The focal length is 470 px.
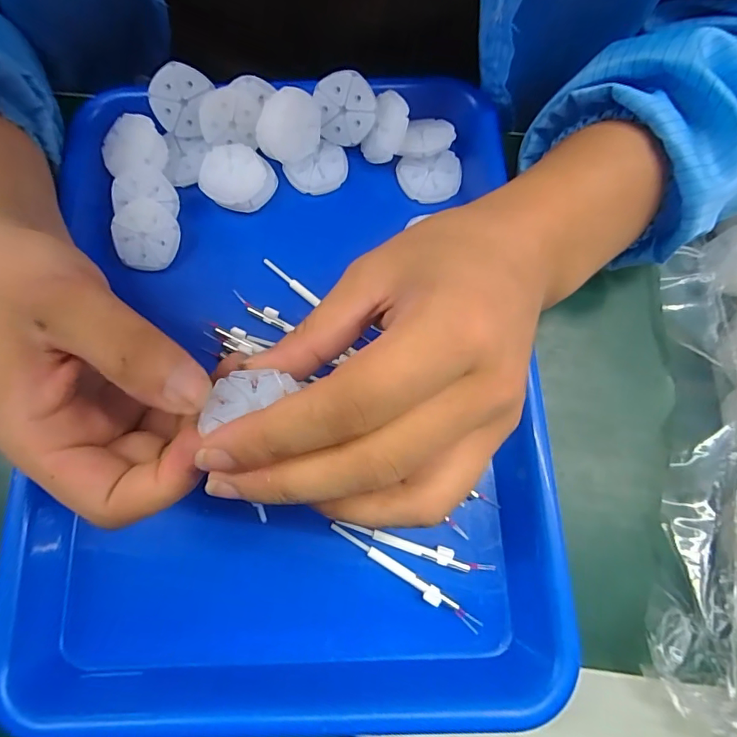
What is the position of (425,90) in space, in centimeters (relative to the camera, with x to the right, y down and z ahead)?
(3.3, -16.7, 28.3)

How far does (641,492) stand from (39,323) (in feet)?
0.91

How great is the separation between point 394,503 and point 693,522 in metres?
0.17

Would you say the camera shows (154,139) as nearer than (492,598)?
No

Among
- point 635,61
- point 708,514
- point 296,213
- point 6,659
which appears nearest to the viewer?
point 6,659

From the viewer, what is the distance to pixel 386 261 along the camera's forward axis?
182 mm

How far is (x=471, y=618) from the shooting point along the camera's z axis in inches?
8.91

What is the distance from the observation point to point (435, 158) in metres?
0.29

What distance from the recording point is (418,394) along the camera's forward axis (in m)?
0.15

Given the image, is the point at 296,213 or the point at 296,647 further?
the point at 296,213

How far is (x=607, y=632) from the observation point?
0.24 metres

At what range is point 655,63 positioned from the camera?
21.4cm

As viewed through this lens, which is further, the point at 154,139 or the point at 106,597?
the point at 154,139

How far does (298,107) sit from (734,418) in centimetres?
27.7

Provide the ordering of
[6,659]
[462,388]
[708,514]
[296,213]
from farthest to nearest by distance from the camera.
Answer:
[296,213] → [708,514] → [6,659] → [462,388]

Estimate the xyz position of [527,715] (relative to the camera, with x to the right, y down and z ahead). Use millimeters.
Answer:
(64, 141, 202)

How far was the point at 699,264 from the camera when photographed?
284 mm

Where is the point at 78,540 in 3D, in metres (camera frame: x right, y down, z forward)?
(-0.143, 0.085, 0.225)

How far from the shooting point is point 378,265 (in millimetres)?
183

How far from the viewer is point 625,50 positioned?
0.727 ft

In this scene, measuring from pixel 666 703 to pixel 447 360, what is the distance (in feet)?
0.67

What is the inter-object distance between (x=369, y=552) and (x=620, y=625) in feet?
0.41

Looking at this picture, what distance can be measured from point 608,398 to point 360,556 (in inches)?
6.39
